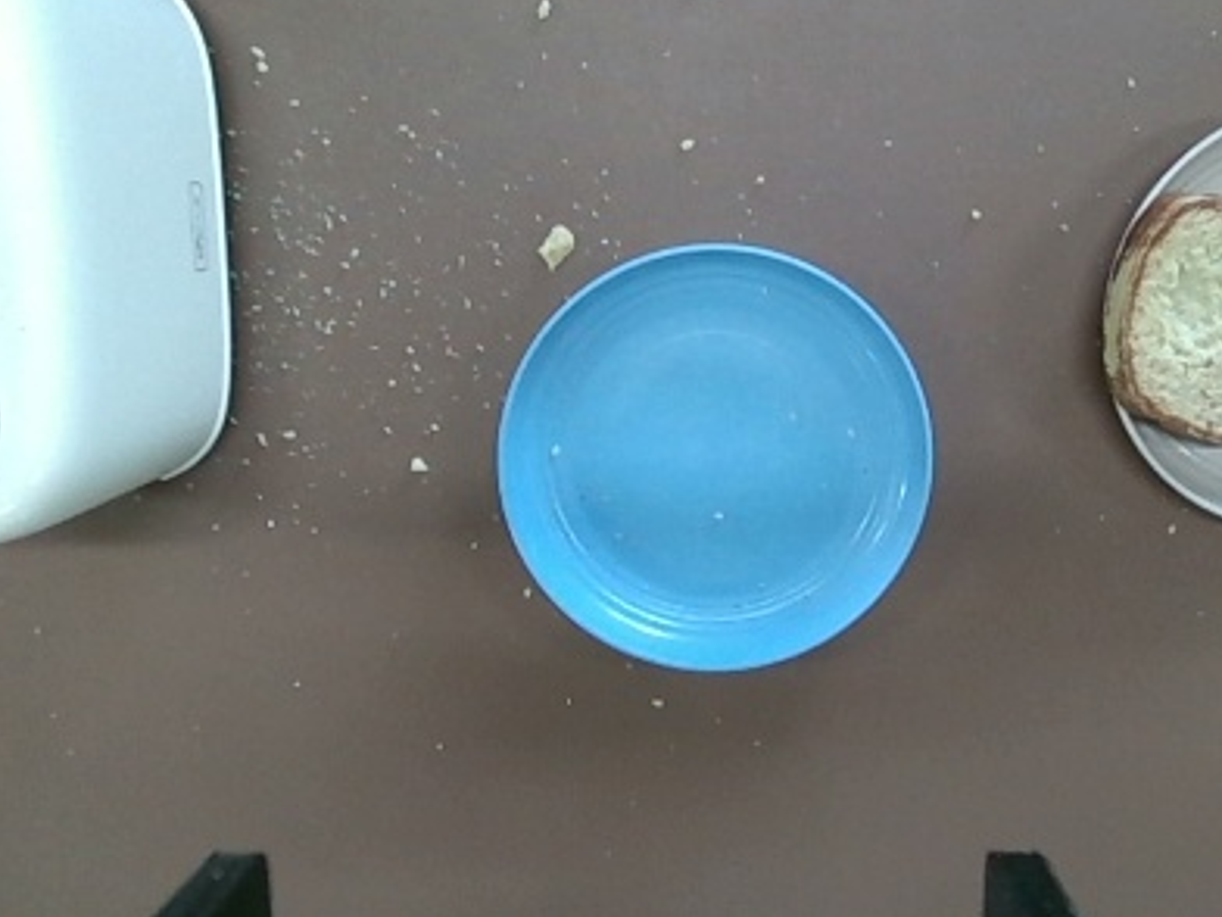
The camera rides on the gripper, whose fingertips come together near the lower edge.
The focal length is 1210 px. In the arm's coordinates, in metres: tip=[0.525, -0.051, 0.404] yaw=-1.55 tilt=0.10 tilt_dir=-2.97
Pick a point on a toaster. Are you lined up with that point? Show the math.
Toaster: pixel (1, 82)
Where the gripper would land: (673, 393)
Gap right in the picture ≈ -0.210 m
Gap up in the picture ≈ 0.130 m
Picture right, in the arm's axes = (cos(yaw), sin(yaw)) = (cos(-1.55), sin(-1.55)) = (0.021, -1.000)
Picture up, in the arm's axes = (-sin(yaw), cos(yaw)) = (1.000, 0.021)
Move = gap right × picture right + gap up × picture up = -0.210 × (0.021, -1.000) + 0.130 × (1.000, 0.021) = (0.126, 0.213) m
Target = tip + move = (0.525, -0.051) + (0.126, 0.213) = (0.651, 0.162) m
Distance to move = √(0.126² + 0.213²) = 0.247 m
Lined up (within 0.02 m)? 0.247 ≥ 0.02, so no
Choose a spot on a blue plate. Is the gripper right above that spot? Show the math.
Blue plate: pixel (715, 441)
Where the gripper would land: (673, 393)
Gap right in the picture ≈ 0.019 m
Gap up in the picture ≈ -0.023 m
Picture right, in the arm's axes = (cos(yaw), sin(yaw)) = (cos(-1.55), sin(-1.55)) = (0.021, -1.000)
Picture up, in the arm's axes = (-sin(yaw), cos(yaw)) = (1.000, 0.021)
Move = gap right × picture right + gap up × picture up = 0.019 × (0.021, -1.000) + (-0.023) × (1.000, 0.021) = (-0.023, -0.019) m
Target = tip + move = (0.525, -0.051) + (-0.023, -0.019) = (0.502, -0.070) m
Distance to move = √((-0.023)² + (-0.019)²) = 0.030 m
Lined up (within 0.02 m)? 0.030 ≥ 0.02, so no
